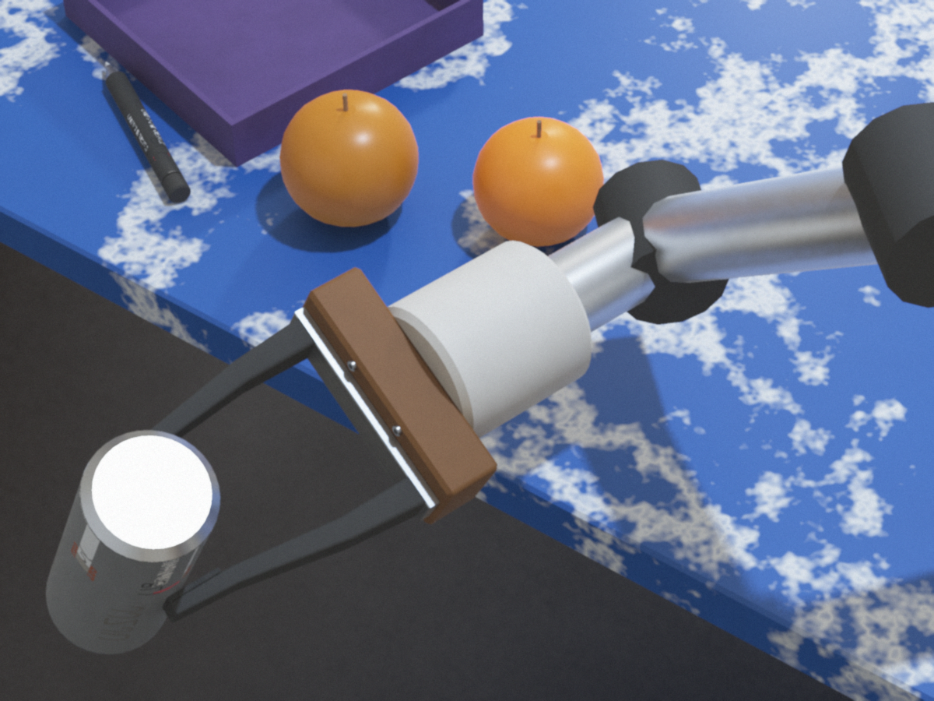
Q1. Checking: how far is the marker near column 147, row 135 from the surface at column 598, row 300, in centimeters? Round it.
A1. roughly 33 cm

Q2. Distance of the marker near column 147, row 135 from the lens, in centimeters? Round it.
A2. roughly 118 cm

Q3. If I'm looking through this camera, how far away is the can near column 131, row 540, in centimeters? Round it.
A3. roughly 81 cm

